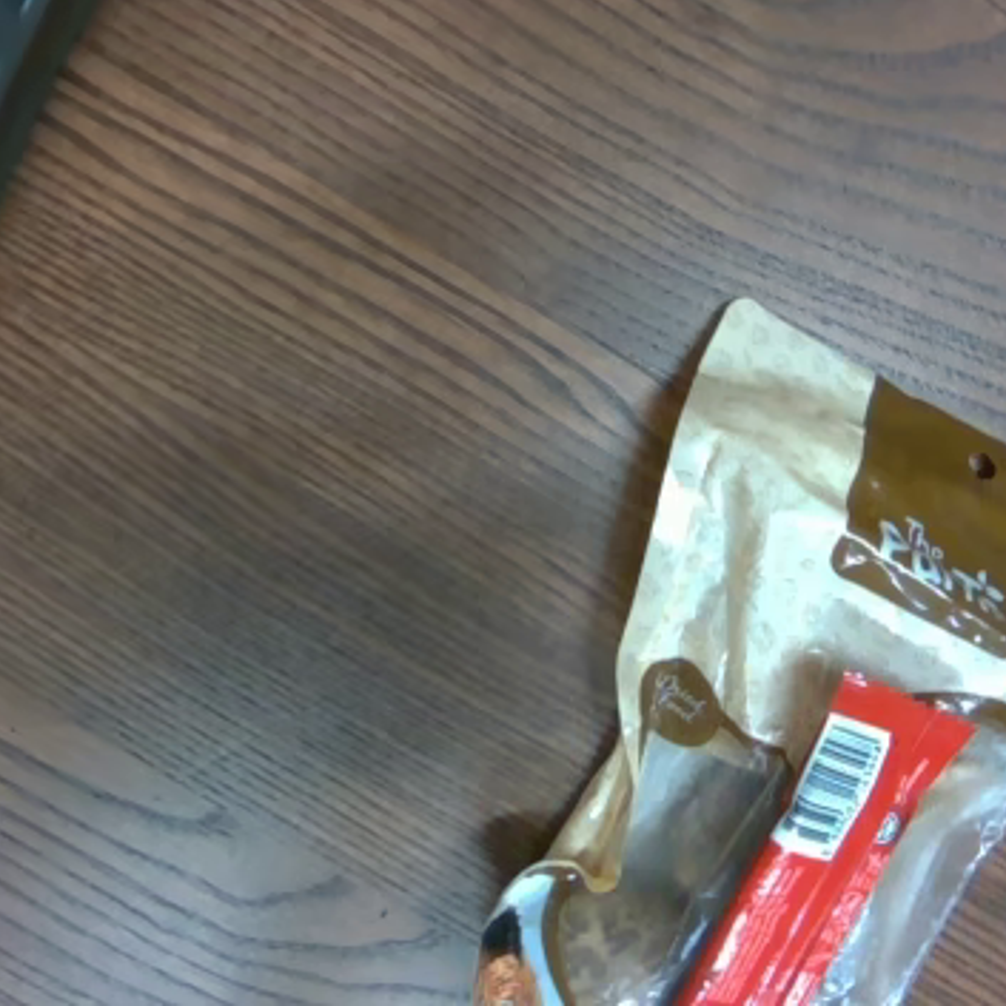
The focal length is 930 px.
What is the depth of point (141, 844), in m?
0.260
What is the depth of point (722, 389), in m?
0.229
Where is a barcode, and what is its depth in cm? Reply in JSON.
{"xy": [842, 768], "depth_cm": 20.3}
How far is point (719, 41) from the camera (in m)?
0.236
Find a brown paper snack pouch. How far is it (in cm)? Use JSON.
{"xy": [873, 548], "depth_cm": 21.2}
